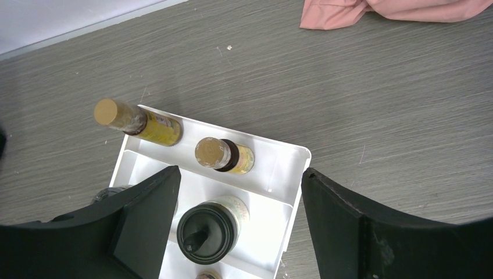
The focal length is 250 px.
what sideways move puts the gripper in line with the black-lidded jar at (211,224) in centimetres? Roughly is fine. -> left: 3 centimeters
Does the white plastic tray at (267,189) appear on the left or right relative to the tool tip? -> right
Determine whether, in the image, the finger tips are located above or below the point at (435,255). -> above
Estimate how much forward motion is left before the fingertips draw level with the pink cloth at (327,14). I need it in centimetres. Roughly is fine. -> 29 centimeters
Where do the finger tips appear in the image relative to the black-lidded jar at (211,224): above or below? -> above
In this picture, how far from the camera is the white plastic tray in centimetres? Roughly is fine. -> 37 centimeters
